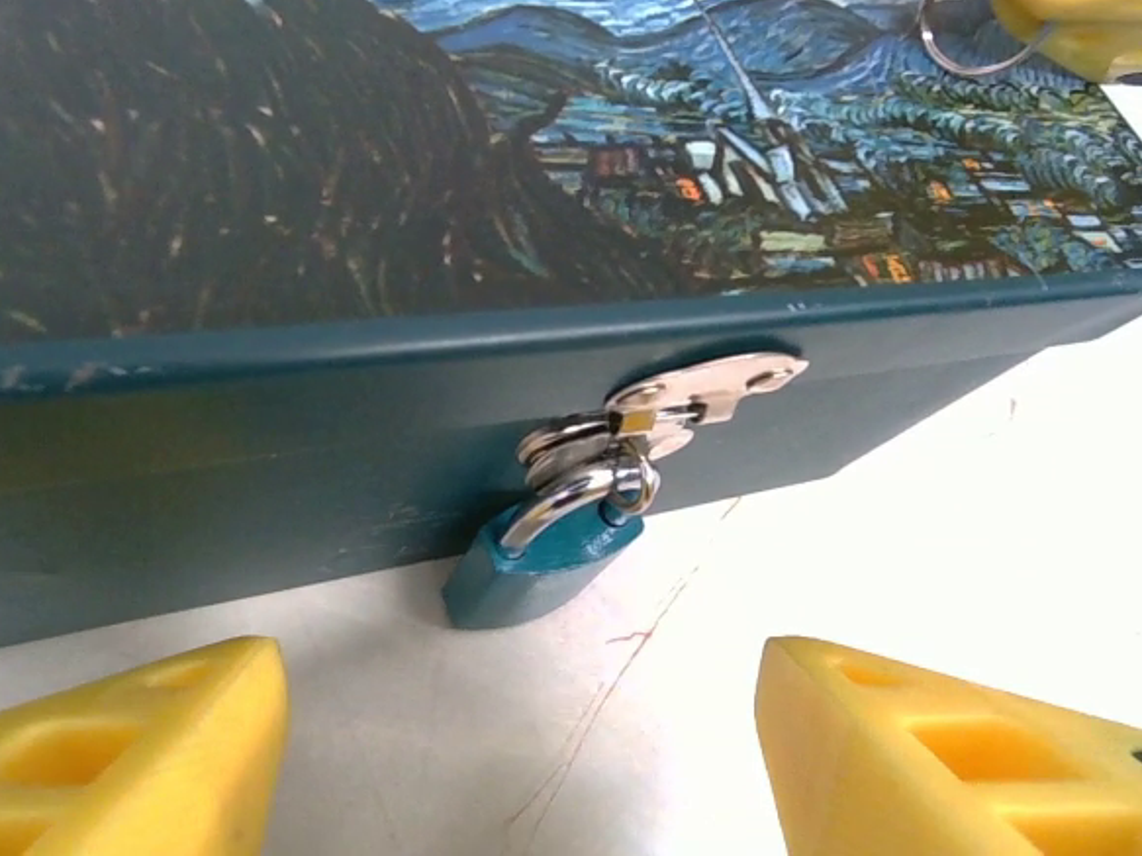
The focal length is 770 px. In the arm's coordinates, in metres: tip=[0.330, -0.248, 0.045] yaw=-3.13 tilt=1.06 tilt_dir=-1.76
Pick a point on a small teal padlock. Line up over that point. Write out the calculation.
Small teal padlock: at (537, 563)
Spot straight below the gripper: (463, 716)
Error right in the picture ~ 0.000 m
Error up in the picture ~ 0.013 m
Picture right, in the arm's axes = (cos(yaw), sin(yaw)) = (cos(-3.13), sin(-3.13)) = (-1.000, -0.012)
Picture up, in the arm's axes = (-sin(yaw), cos(yaw)) = (0.012, -1.000)
Move = error right * picture right + error up * picture up = 0.000 * (-1.000, -0.012) + 0.013 * (0.012, -1.000) = (0.000, -0.013) m
Goal = tip + move = (0.330, -0.248) + (0.000, -0.013) = (0.330, -0.261) m
Distance to move = sqrt(0.000**2 + (-0.013)**2) = 0.013 m
Lined up before the move (within 0.02 m)? 0.013 < 0.02, so yes
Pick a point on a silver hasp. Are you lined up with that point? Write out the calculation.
Silver hasp: at (706, 396)
Spot straight below the gripper: (463, 716)
Error right in the picture ~ 0.006 m
Error up in the picture ~ 0.019 m
Picture right, in the arm's axes = (cos(yaw), sin(yaw)) = (cos(-3.13), sin(-3.13)) = (-1.000, -0.012)
Picture up, in the arm's axes = (-sin(yaw), cos(yaw)) = (0.012, -1.000)
Move = error right * picture right + error up * picture up = 0.006 * (-1.000, -0.012) + 0.019 * (0.012, -1.000) = (-0.006, -0.019) m
Goal = tip + move = (0.330, -0.248) + (-0.006, -0.019) = (0.324, -0.267) m
Distance to move = sqrt((-0.006)**2 + (-0.019)**2) = 0.01992 m
Lined up (within 0.02 m)? 0.01992 < 0.02, so yes
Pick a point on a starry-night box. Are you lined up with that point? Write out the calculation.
Starry-night box: at (490, 114)
Spot straight below the gripper: (463, 716)
Error right in the picture ~ -0.021 m, ignoring height (the point only appears right of the landing spot because of the viewpoint)
Error up in the picture ~ 0.035 m
Picture right, in the arm's axes = (cos(yaw), sin(yaw)) = (cos(-3.13), sin(-3.13)) = (-1.000, -0.012)
Picture up, in the arm's axes = (-sin(yaw), cos(yaw)) = (0.012, -1.000)
Move = error right * picture right + error up * picture up = -0.021 * (-1.000, -0.012) + 0.035 * (0.012, -1.000) = (0.021, -0.035) m
Goal = tip + move = (0.330, -0.248) + (0.021, -0.035) = (0.351, -0.283) m
Distance to move = sqrt(0.021**2 + (-0.035)**2) = 0.041 m
Lined up (within 0.02 m)? 0.041 >= 0.02, so no
